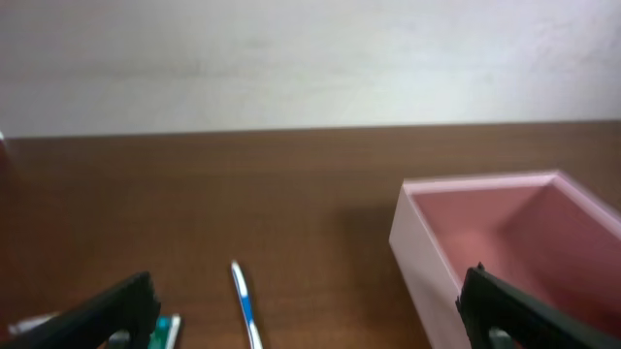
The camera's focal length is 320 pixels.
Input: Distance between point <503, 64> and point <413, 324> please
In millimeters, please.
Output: 537mm
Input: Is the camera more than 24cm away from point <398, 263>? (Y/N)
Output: Y
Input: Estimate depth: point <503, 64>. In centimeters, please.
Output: 60.4cm
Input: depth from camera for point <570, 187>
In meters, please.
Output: 0.350m
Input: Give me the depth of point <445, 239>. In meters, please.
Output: 0.403m
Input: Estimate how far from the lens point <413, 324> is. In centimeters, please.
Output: 31.4cm
